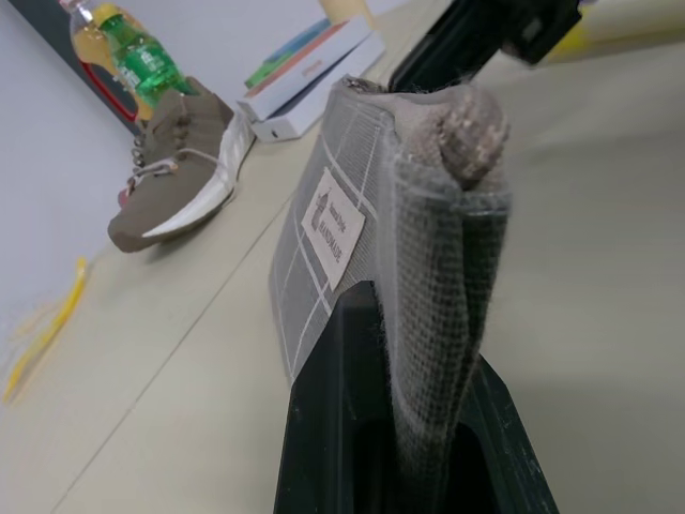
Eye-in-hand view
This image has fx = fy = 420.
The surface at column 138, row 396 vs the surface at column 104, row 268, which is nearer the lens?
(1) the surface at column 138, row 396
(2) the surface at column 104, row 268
1
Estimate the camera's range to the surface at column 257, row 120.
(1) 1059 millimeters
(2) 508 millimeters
2
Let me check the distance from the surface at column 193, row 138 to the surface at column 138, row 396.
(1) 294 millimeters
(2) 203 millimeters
1
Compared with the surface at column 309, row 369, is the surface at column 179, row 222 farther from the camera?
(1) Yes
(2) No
1
